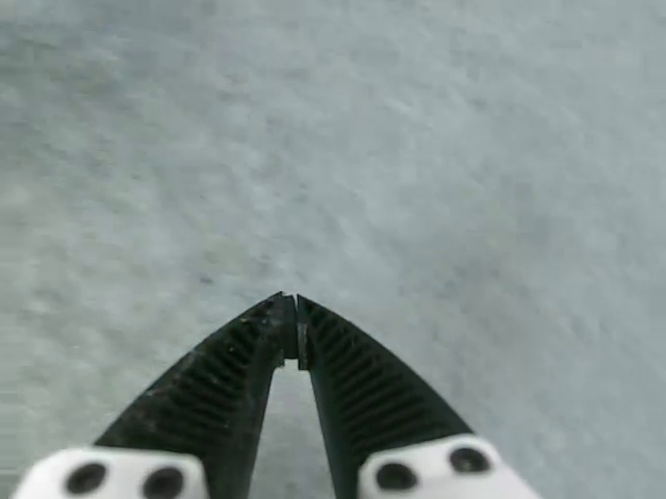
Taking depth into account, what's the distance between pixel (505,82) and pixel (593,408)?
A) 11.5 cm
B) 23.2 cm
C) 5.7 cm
B)
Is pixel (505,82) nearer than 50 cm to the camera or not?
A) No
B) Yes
B)
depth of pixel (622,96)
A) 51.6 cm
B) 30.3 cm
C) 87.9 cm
B)
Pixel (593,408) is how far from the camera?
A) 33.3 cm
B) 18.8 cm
A)
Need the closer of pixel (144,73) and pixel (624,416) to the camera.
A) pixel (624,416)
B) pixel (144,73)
B)
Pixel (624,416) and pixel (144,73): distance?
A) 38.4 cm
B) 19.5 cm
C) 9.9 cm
A)
